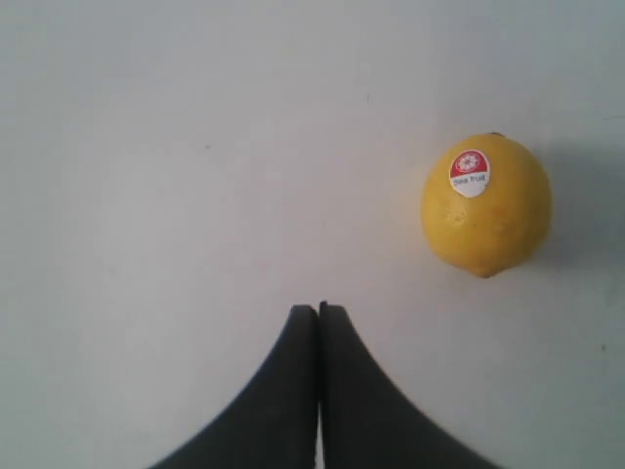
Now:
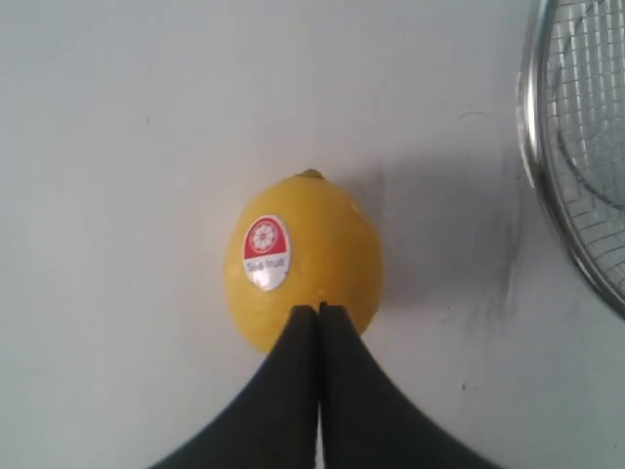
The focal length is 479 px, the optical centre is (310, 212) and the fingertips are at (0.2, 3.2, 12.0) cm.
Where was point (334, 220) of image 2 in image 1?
[522, 156]
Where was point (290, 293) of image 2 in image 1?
[487, 201]
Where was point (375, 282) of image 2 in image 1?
[547, 211]
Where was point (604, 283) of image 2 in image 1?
out of view
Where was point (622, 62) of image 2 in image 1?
out of view
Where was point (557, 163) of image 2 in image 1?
out of view
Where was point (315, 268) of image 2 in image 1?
[509, 184]
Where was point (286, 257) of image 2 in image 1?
[486, 174]
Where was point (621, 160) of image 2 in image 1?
out of view
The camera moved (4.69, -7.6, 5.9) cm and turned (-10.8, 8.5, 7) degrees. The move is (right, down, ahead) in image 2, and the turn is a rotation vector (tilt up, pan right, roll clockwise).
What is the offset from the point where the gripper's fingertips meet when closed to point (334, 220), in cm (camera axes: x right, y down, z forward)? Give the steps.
Match in image 1: (522, 156)
Lens distortion: small
With the camera's turn undone = (522, 156) rotated by (10.8, -8.5, -7) degrees = (435, 45)
Shift in y = 45 - 220 = -175 px
Pixels from centre = 45 - 212 = -167 px
Depth = (focal length · move down - pixels from centre · move ahead) / shift = (479 · (-7.6) - (-167) · 5.9) / (-175) = (-3640.4 - (-985.3)) / (-175) = -2655.1 / (-175) = 15.2 cm
Right of the camera = (x - centre x) · depth / focal length = (334 - 310) · 15.2 / 479 = 0.8 cm
Down from the camera = (y - centre y) · depth / focal length = (220 - 212) · 15.2 / 479 = 0.3 cm
Offset = (right, down, depth) - fingertips = (0.8, 0.3, 15.2) - (0.2, 3.2, 12.0) = (0.6, -2.9, 3.2) cm
Is that point where the fingertips would close? no
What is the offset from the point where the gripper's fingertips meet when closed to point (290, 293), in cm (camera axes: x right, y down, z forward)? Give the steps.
Match in image 1: (487, 201)
Lens distortion: small
With the camera's turn undone = (487, 201) rotated by (10.8, -8.5, -7) degrees = (405, 95)
Shift in y = 95 - 293 = -198 px
Pixels from centre = 95 - 212 = -117 px
Depth = (focal length · move down - pixels from centre · move ahead) / shift = (479 · (-7.6) - (-117) · 5.9) / (-198) = (-3640.4 - (-690.3)) / (-198) = -2950.1 / (-198) = 14.9 cm
Right of the camera = (x - centre x) · depth / focal length = (290 - 310) · 14.9 / 479 = -0.6 cm
Down from the camera = (y - centre y) · depth / focal length = (293 - 212) · 14.9 / 479 = 2.5 cm
Offset = (right, down, depth) - fingertips = (-0.6, 2.5, 14.9) - (0.2, 3.2, 12.0) = (-0.8, -0.7, 2.9) cm
Is that point where the fingertips would close? no
